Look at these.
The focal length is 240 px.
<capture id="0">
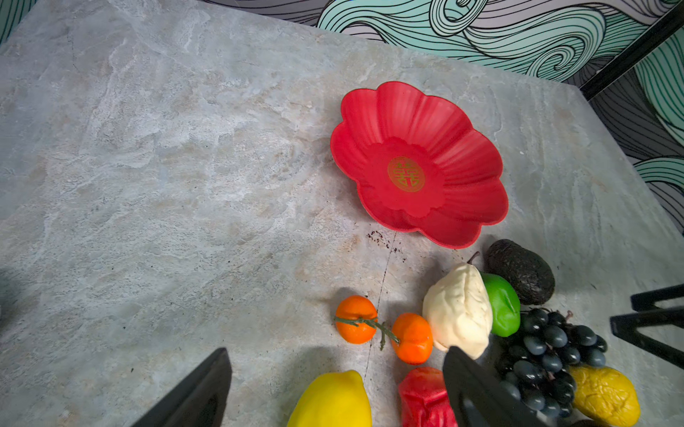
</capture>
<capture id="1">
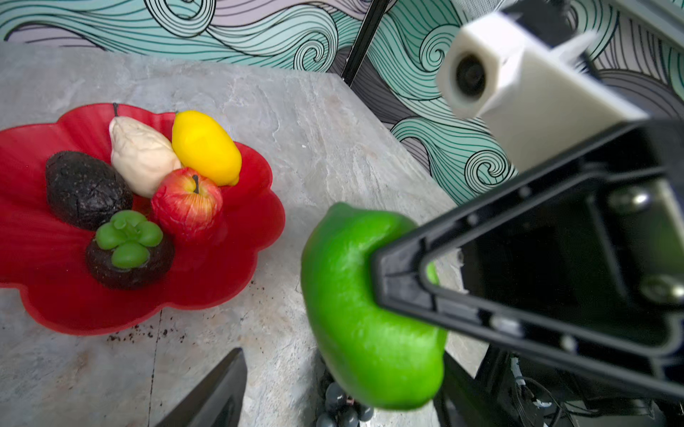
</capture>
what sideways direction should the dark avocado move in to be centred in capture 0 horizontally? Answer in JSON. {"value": "left"}
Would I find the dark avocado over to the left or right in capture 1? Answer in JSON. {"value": "left"}
